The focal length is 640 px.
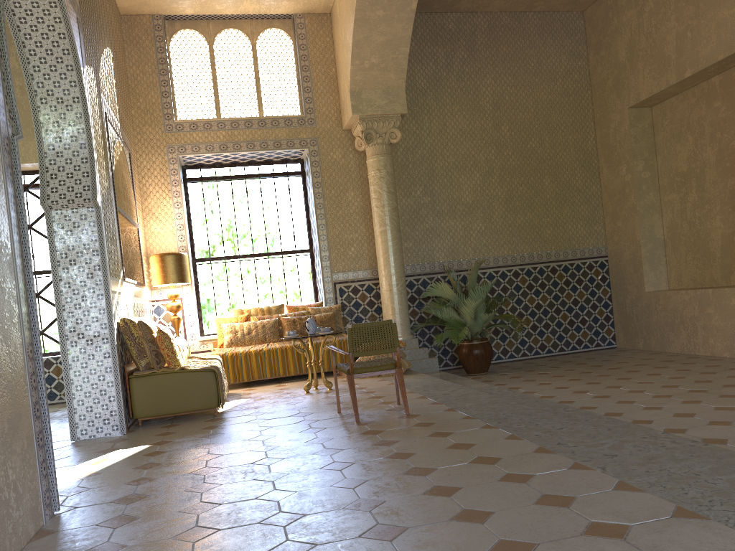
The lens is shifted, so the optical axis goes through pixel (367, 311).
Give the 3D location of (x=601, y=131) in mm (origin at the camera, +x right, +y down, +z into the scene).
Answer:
(5686, -4366, 15466)

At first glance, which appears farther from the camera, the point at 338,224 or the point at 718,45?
the point at 338,224

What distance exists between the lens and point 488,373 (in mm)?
13636

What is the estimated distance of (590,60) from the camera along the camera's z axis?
15589mm

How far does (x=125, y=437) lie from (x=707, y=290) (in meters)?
11.0

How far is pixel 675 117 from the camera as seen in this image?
13828 mm

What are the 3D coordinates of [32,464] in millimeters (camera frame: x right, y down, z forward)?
(-2553, 1172, 4847)

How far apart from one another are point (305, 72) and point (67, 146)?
276 inches

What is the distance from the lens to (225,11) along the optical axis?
44.9 ft

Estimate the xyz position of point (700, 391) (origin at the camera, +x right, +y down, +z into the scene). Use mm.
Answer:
(4898, 1181, 9336)

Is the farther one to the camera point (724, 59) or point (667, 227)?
point (667, 227)

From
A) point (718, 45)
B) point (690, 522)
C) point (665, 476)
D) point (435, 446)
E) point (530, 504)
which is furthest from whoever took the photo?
point (718, 45)

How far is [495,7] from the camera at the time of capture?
14.9 metres

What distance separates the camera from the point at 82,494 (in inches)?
227

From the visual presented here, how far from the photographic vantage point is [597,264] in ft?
51.5

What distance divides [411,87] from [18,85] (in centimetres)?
835

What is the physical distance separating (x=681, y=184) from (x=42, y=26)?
12.4 meters

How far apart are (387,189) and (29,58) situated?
7.32 meters

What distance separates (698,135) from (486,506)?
39.0 feet

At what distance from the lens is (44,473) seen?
508cm

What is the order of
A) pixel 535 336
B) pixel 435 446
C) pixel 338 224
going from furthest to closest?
pixel 535 336, pixel 338 224, pixel 435 446

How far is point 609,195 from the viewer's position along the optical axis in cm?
1544

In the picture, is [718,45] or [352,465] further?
[718,45]
